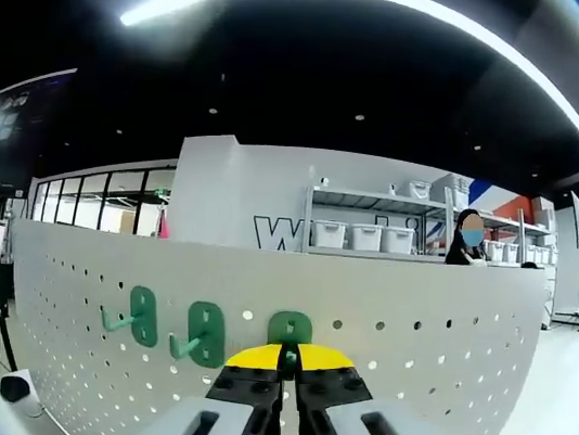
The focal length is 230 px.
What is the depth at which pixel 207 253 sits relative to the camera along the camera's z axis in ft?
0.425

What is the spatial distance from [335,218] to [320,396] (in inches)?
103.98

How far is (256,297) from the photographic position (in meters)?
0.123

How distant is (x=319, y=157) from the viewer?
2821 mm

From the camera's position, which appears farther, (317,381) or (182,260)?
(182,260)

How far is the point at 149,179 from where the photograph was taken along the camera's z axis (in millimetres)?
3493

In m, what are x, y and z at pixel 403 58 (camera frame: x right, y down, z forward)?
(0.991, -1.422, 1.466)

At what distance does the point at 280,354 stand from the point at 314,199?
2338 mm

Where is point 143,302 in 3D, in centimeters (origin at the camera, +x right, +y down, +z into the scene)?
(-10.0, 5.6, 12.6)

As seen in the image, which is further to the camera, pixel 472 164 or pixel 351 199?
pixel 472 164

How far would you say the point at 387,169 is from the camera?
2.778 meters

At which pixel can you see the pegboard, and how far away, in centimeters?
[414, 338], 11.1 centimeters

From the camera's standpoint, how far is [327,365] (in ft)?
0.257

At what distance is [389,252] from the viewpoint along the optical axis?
2.041 meters

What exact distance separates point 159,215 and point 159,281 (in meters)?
2.683

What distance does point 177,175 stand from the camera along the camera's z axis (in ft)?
8.731

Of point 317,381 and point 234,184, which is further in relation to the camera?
point 234,184
